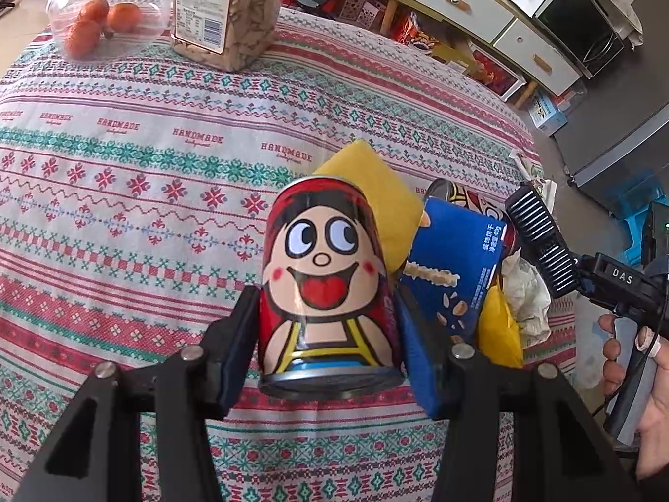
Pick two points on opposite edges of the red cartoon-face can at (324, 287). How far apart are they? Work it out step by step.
Real span ≈ 4.3 cm
Edges: (263, 291), (388, 283)
Apparent span = sqrt((388 - 263)^2 + (291 - 283)^2) = 125 px
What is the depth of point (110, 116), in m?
0.189
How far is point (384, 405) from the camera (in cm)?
17.6
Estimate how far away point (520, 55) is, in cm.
88.6
